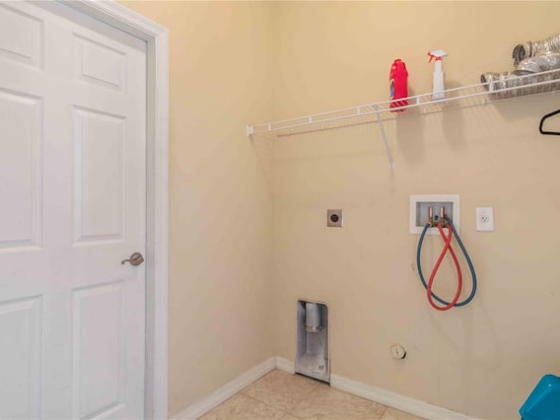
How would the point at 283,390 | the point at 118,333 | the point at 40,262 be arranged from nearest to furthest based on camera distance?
the point at 40,262
the point at 118,333
the point at 283,390

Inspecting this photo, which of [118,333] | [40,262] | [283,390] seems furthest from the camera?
[283,390]

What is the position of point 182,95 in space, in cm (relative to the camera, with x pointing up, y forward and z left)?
(63, 182, 53)

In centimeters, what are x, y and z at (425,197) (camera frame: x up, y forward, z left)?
(7, 186, -83)

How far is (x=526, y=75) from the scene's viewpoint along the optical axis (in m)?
1.41

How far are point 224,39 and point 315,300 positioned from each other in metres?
1.81

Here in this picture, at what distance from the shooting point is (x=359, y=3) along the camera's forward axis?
2096 millimetres

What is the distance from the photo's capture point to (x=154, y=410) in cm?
171

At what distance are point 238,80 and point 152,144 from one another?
2.60 feet

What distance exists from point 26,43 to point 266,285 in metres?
1.88

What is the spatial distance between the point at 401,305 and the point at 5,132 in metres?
2.09

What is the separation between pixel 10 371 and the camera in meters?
1.31

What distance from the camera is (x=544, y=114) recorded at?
1556 mm

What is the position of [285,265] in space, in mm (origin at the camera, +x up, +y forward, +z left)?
(-411, 2427, -42)

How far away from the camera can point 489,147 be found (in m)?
1.69

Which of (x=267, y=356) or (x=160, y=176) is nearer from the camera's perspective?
(x=160, y=176)

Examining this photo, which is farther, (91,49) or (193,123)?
(193,123)

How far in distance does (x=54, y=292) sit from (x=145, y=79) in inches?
43.6

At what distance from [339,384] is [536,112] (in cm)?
192

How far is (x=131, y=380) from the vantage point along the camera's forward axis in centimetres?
169

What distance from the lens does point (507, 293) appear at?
165 cm

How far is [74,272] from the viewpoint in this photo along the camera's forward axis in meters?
1.47
